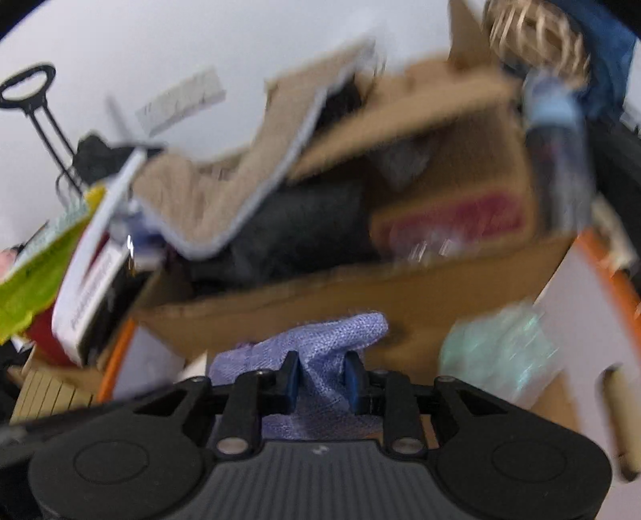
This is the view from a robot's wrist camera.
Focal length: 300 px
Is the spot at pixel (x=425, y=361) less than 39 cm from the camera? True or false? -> true
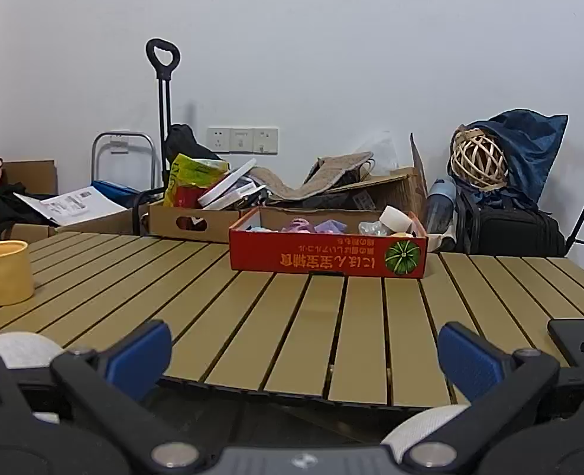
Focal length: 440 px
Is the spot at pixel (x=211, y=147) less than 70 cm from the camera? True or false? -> false
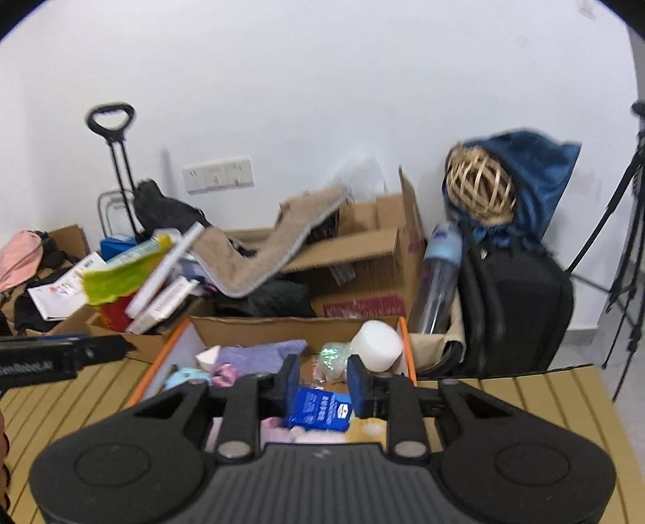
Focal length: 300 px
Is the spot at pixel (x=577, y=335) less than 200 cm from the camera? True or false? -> true
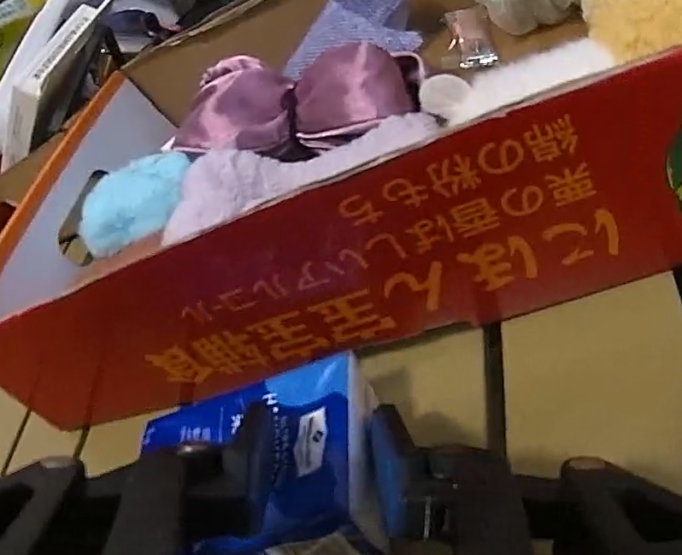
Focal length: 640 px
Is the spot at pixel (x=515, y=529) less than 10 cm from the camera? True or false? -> true
